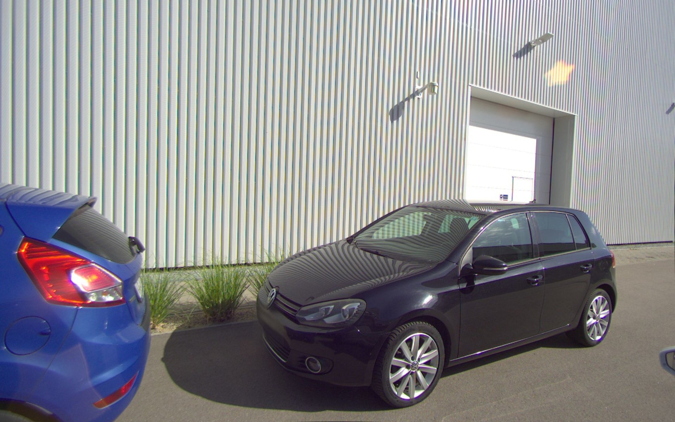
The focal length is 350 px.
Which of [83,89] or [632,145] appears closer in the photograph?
[83,89]

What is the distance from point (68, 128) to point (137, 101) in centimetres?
103

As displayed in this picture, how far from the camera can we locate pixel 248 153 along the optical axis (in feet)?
20.9

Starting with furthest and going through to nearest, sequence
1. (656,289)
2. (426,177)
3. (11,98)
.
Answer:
(426,177) → (656,289) → (11,98)

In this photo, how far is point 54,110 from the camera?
4988 millimetres

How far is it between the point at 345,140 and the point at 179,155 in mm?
3287

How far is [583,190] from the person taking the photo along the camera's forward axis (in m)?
12.2

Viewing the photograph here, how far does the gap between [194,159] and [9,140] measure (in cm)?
237

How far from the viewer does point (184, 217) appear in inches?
233

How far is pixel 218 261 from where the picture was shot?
614cm

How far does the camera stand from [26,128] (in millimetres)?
4866

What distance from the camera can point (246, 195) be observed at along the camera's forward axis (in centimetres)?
642

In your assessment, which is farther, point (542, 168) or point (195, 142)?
point (542, 168)

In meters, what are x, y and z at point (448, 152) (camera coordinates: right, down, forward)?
(2.80, -1.51, 8.93)

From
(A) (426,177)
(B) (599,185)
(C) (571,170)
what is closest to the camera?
(A) (426,177)

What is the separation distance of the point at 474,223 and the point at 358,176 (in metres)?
4.73

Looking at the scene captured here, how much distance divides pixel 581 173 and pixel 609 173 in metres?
2.02

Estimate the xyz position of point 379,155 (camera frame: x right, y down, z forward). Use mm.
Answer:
(884, -1272, 7857)

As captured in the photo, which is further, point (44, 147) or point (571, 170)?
point (571, 170)

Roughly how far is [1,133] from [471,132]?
10226 millimetres

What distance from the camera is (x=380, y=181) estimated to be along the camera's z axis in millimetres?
7887

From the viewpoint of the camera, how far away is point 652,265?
337 inches

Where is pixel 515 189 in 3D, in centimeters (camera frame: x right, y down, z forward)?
(573, -77, 1133)
